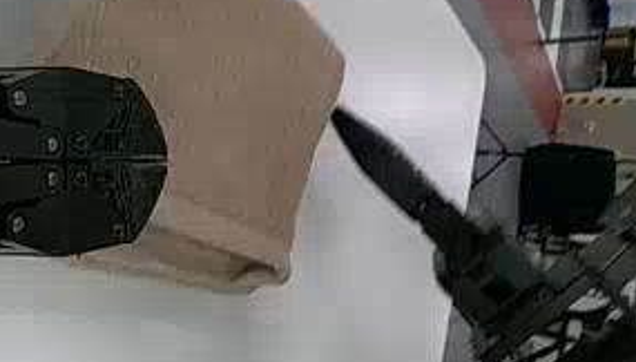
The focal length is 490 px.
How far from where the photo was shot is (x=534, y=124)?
485.3cm

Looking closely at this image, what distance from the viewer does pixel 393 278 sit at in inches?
22.86

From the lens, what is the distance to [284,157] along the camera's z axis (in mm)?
323

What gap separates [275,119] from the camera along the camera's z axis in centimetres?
31.3

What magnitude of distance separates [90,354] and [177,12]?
0.190 metres

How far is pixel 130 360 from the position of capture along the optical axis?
290 millimetres

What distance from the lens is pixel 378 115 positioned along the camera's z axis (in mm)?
512

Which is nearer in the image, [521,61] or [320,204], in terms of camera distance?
[320,204]

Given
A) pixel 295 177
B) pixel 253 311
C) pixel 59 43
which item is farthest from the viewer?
pixel 253 311

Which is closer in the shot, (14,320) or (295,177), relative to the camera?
(14,320)

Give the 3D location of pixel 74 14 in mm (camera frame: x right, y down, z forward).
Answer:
(-107, -73, 210)

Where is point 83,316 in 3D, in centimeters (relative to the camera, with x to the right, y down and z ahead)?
(-12.5, 7.2, 26.2)

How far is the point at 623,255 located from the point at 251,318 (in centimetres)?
26.4

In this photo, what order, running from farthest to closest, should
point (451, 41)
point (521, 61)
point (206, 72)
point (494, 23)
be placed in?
point (521, 61) > point (494, 23) > point (451, 41) > point (206, 72)

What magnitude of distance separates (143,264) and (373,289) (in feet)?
1.087

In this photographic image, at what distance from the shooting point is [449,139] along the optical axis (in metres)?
0.698

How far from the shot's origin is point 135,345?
29.1 cm

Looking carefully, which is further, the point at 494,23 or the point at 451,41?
the point at 494,23

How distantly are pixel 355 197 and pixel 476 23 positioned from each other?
121.06 inches

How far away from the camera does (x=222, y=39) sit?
27.2cm

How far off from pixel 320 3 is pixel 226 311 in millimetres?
261

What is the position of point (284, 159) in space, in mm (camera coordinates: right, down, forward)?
(-22, -14, 323)

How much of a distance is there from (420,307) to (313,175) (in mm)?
328
